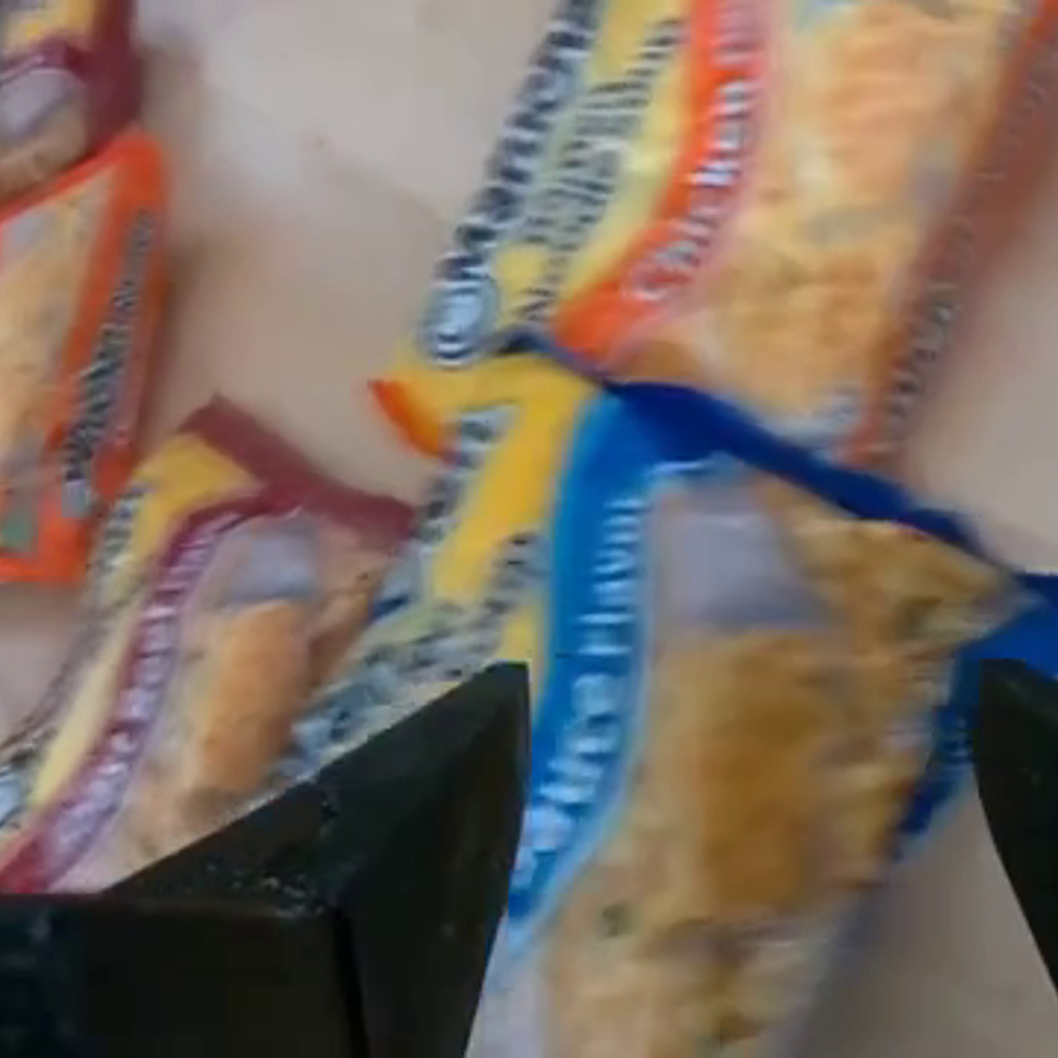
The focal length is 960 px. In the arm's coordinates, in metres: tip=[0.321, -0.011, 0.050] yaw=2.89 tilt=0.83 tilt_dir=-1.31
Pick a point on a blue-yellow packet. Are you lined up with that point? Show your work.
Blue-yellow packet: at (739, 706)
Where the gripper would land if lowered straight down: (800, 716)
Error right in the picture ~ -0.008 m
Error up in the picture ~ 0.001 m
Picture right, in the arm's axes = (cos(yaw), sin(yaw)) = (cos(2.89), sin(2.89)) = (-0.969, 0.249)
Picture up, in the arm's axes = (-sin(yaw), cos(yaw)) = (-0.249, -0.969)
Move = error right * picture right + error up * picture up = -0.008 * (-0.969, 0.249) + 0.001 * (-0.249, -0.969) = (0.008, -0.003) m
Target = tip + move = (0.321, -0.011) + (0.008, -0.003) = (0.329, -0.014) m
Length of the move = sqrt(0.008**2 + (-0.003)**2) = 0.009 m
Lined up (within 0.02 m)? 0.009 < 0.02, so yes
